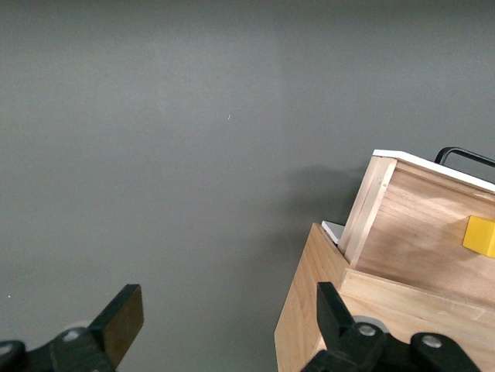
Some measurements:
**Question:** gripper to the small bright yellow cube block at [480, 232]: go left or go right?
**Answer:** It's right for the small bright yellow cube block at [480, 232].

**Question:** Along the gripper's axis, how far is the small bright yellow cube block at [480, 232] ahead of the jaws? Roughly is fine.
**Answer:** About 273 mm along the axis.

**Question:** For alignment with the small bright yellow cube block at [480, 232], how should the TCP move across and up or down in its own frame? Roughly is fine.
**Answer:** The in-plane displacement from the gripper axis to the small bright yellow cube block at [480, 232] amounts to 350 mm right and 26 mm down.

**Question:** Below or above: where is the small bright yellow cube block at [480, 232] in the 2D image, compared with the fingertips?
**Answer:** In the 2D image, the small bright yellow cube block at [480, 232] is above the fingertips.

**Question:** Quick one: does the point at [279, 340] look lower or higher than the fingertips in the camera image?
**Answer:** The point at [279, 340] is lower in the camera image.

